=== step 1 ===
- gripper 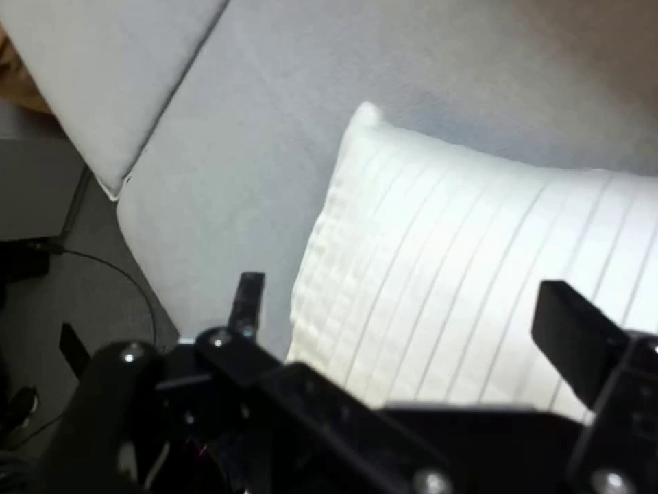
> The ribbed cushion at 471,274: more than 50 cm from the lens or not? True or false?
false
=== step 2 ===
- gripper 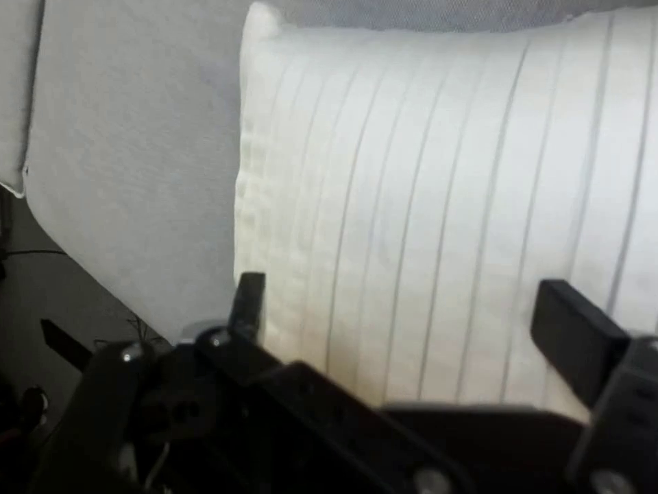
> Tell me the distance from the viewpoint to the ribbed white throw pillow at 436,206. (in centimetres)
18.2 cm
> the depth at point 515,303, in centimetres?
17.4 cm
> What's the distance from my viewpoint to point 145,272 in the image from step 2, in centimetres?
49.3 cm
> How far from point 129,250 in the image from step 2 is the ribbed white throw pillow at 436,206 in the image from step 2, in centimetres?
39.0 cm
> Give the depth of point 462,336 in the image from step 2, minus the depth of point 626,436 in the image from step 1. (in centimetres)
10.0 cm
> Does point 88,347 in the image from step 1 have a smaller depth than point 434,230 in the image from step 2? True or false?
false
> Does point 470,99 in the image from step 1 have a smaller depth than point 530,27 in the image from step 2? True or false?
false
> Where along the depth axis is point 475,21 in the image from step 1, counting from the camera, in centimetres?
36.9 cm
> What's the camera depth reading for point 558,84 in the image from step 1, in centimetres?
34.6 cm
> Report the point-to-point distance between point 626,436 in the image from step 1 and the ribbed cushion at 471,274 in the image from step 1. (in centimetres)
15.7 cm
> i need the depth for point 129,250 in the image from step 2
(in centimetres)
49.1 cm
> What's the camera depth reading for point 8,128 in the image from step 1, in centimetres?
120.6 cm
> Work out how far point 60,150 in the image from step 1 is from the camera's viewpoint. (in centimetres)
131.7 cm
